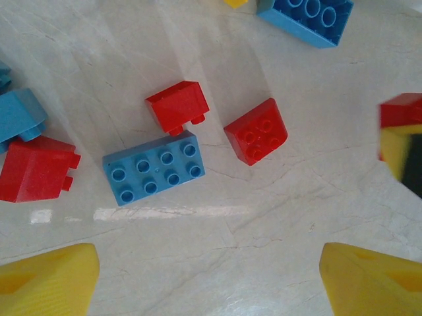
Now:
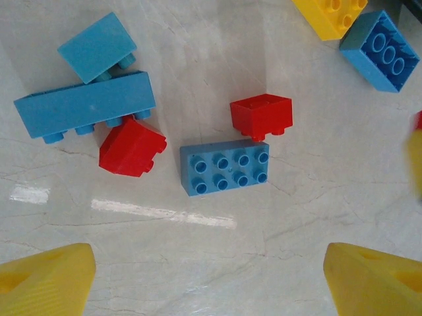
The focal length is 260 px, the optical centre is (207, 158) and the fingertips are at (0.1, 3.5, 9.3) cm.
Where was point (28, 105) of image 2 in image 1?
out of view
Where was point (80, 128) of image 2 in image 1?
out of view
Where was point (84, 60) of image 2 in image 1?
out of view
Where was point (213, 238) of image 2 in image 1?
[171, 241]
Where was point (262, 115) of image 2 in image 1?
[168, 106]
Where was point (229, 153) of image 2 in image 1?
[150, 153]
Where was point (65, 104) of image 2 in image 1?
out of view
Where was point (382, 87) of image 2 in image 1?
[318, 44]
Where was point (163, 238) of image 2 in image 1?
[115, 251]
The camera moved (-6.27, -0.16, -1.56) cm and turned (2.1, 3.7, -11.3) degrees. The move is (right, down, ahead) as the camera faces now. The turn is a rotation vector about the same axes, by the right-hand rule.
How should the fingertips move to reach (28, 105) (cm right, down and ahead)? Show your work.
Match in image 1: out of view, so can't triangulate
Depth by eye ~ 12.1 cm
Right of the camera = (x - centre x) * depth / focal length = (28 - 207) * 12.1 / 260 = -8.3 cm
Down from the camera = (y - centre y) * depth / focal length = (105 - 158) * 12.1 / 260 = -2.5 cm
From the fingertips = (right, down, depth) - fingertips = (-8.3, -2.5, 12.1) - (0.1, 3.5, 9.3) = (-8.4, -6.0, 2.8) cm
Would the fingertips close on that exact spot? no
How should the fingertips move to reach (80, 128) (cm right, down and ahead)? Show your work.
Match in image 1: out of view, so can't triangulate
Depth by eye ~ 13.3 cm
Right of the camera = (x - centre x) * depth / focal length = (80 - 207) * 13.3 / 260 = -6.5 cm
Down from the camera = (y - centre y) * depth / focal length = (128 - 158) * 13.3 / 260 = -1.5 cm
From the fingertips = (right, down, depth) - fingertips = (-6.5, -1.5, 13.3) - (0.1, 3.5, 9.3) = (-6.6, -5.0, 4.0) cm
Would the fingertips close on that exact spot? no
